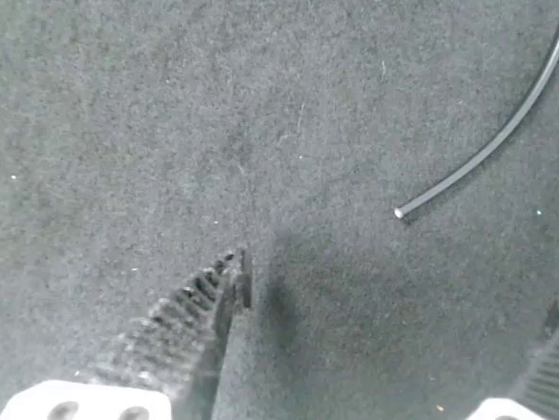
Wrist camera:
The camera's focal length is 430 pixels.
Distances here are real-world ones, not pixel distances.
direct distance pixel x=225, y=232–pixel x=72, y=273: 5.2 cm
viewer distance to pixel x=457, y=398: 14.2 cm
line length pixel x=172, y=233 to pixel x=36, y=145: 5.4 cm
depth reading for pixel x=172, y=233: 14.2 cm
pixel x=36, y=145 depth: 14.4 cm
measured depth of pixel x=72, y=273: 14.2 cm
